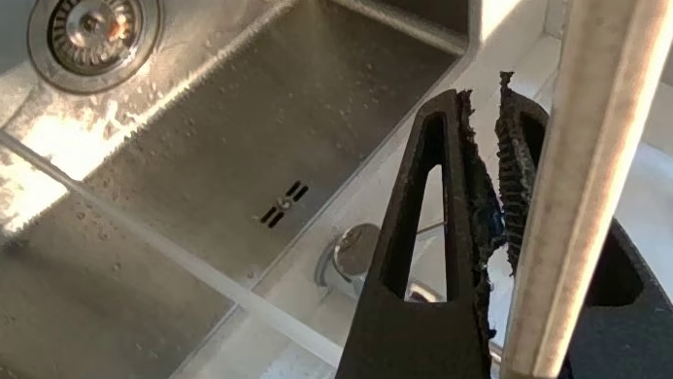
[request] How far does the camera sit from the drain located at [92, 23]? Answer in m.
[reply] 0.527
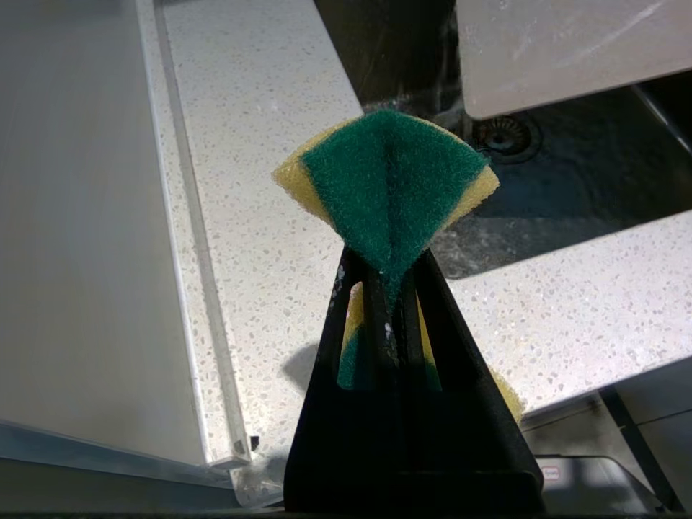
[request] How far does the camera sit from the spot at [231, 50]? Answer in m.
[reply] 0.468
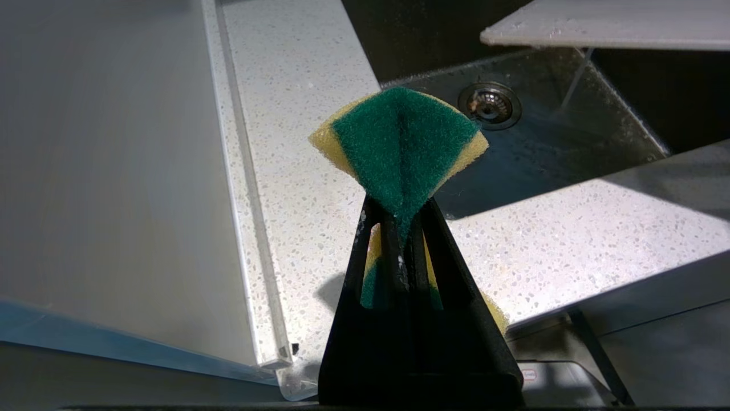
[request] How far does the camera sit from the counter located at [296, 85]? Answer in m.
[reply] 0.429
